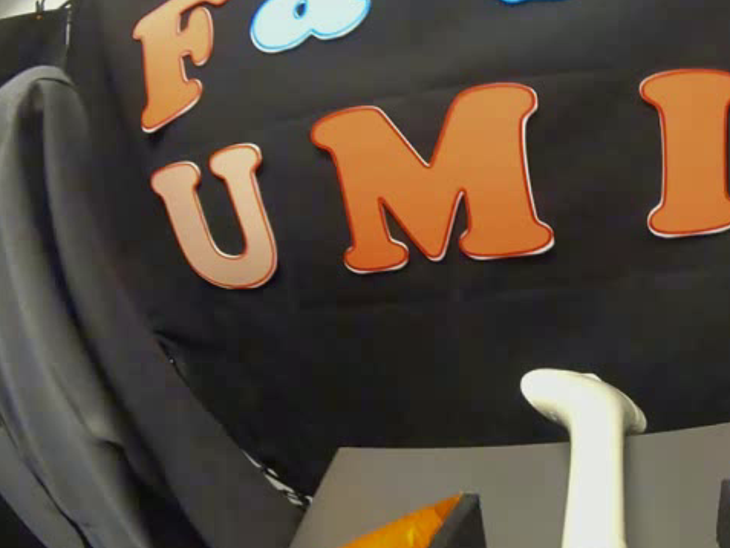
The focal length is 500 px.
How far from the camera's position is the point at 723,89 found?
24.13 inches

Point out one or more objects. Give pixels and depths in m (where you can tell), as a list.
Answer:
- dark garment (16, 337)
- garment steamer (594, 461): 0.279 m

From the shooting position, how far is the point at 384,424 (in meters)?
1.134

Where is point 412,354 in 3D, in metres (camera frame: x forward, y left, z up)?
(1.007, -0.092, -0.184)

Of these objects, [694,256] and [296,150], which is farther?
[296,150]

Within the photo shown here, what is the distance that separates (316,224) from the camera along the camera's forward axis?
3.106ft

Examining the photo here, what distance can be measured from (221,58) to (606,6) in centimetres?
71.4

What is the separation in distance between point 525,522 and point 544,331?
646mm

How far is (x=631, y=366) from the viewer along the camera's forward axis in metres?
0.856

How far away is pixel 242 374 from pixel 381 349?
438 millimetres

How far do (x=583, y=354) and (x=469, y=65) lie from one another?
64.3 centimetres

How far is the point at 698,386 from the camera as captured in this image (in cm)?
81.7

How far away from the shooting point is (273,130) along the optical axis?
2.941 ft

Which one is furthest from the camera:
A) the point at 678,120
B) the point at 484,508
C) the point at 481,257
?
the point at 481,257

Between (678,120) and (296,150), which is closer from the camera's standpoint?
(678,120)

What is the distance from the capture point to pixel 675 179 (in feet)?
2.303

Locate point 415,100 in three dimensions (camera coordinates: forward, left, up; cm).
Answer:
(78.8, -6.1, 32.4)

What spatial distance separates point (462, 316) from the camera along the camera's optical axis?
0.929m
